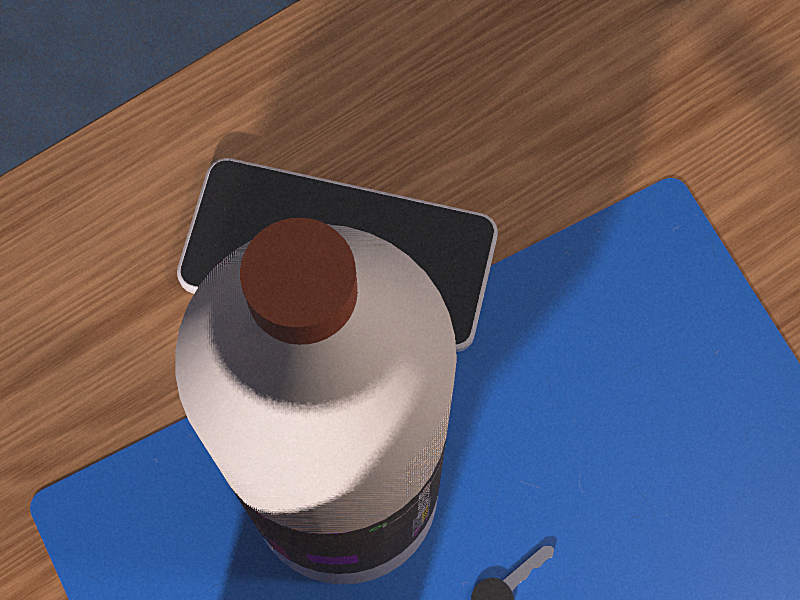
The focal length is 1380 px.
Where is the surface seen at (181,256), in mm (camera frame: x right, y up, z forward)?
(-108, 22, 680)

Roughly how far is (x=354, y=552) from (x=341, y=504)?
0.11 metres

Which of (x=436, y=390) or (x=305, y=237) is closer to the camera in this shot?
(x=305, y=237)

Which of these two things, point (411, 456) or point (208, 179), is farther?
point (208, 179)

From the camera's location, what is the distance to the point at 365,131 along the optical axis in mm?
710

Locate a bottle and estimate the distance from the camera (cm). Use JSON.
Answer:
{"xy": [323, 394], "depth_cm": 38.6}

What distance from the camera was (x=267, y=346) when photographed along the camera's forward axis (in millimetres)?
376

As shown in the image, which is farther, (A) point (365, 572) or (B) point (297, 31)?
(B) point (297, 31)

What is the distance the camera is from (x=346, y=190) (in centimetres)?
69.0

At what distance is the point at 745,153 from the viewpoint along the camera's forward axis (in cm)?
70.6

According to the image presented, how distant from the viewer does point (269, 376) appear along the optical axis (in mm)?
383

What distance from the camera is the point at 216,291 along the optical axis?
1.351ft

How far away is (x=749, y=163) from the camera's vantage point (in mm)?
704

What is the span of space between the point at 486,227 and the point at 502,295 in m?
0.04

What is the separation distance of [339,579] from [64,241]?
8.74 inches

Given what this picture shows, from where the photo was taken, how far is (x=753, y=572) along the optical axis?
0.64m

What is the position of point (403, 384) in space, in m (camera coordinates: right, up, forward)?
(0.001, -0.025, 0.403)

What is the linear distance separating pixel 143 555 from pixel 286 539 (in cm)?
14.1
